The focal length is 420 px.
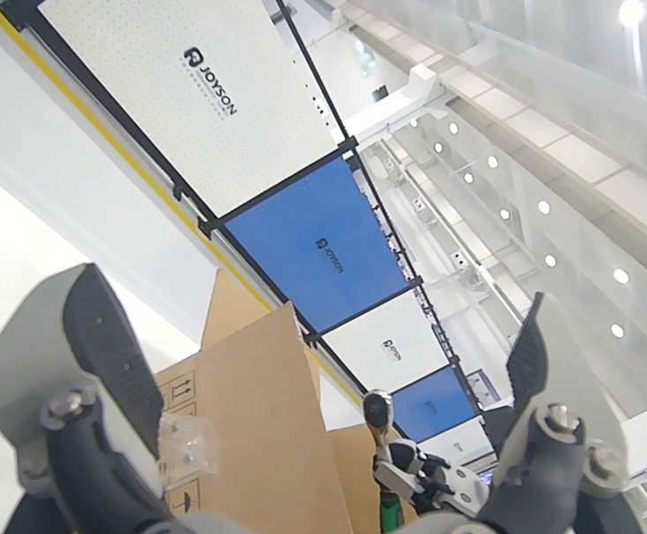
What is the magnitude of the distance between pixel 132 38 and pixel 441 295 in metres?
9.511

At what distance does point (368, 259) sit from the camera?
10.984 feet

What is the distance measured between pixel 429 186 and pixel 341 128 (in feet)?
30.251

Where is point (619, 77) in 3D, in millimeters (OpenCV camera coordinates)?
(5576, -3582, 7760)

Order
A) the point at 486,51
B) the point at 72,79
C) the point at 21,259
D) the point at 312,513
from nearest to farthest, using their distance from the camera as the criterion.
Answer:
the point at 312,513 → the point at 21,259 → the point at 72,79 → the point at 486,51

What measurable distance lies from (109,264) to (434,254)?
9773 mm

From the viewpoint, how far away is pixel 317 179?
2.832 m

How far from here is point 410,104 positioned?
10582mm

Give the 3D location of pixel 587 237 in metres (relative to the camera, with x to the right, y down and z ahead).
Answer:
(5.808, -0.639, 9.175)

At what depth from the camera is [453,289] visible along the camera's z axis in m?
10.576

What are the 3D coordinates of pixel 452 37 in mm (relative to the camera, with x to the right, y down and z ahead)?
(3309, -5937, 10817)

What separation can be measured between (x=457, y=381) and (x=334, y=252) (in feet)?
8.502

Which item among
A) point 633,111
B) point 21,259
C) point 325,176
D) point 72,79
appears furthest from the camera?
point 633,111

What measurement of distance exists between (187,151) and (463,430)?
5169 mm

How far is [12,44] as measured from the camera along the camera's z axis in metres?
1.793

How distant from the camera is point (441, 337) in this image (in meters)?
4.187

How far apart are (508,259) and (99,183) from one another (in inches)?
415.08

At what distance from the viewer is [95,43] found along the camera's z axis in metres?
2.066

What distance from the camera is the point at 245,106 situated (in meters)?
2.431

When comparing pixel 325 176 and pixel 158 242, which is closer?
pixel 158 242

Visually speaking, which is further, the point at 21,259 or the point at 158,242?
the point at 158,242

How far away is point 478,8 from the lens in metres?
9.663

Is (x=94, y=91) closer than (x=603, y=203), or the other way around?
(x=94, y=91)
